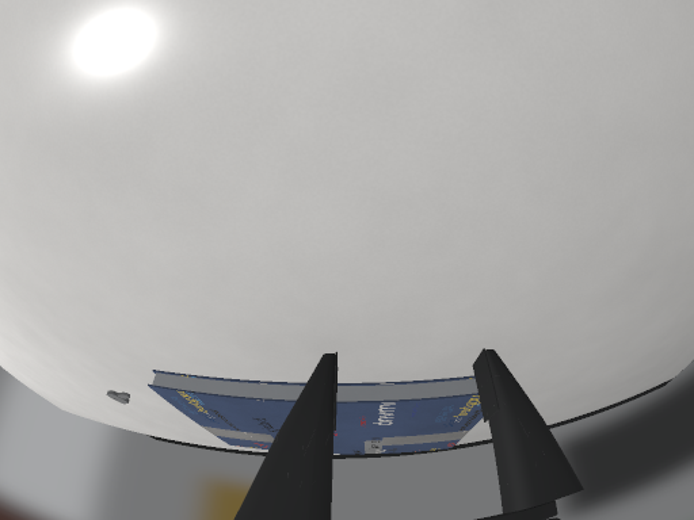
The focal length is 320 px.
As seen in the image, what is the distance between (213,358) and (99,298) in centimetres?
5.9

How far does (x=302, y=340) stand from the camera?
4.70 inches

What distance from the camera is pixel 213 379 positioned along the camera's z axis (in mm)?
151

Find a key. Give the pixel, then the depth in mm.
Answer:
[118, 396], 199 mm

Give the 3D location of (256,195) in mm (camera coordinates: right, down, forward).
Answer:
(-22, -16, 74)

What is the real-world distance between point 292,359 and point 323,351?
1.6 cm

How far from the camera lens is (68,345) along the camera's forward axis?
14.9cm

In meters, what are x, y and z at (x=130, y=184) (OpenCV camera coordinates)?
(-0.058, -0.020, 0.070)

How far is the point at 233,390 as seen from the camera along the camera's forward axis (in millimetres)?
147

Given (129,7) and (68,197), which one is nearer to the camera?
(129,7)

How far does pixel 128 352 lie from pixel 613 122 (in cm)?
22.2

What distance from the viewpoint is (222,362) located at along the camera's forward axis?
0.450 feet

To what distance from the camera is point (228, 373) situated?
146 millimetres

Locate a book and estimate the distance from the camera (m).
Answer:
[358, 410], 0.147 m

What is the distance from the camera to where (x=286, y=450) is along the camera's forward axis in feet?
0.284

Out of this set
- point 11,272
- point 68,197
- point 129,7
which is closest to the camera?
point 129,7

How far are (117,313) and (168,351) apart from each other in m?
0.032

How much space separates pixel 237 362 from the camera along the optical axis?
0.136 metres

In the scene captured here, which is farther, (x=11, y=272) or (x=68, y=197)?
(x=11, y=272)
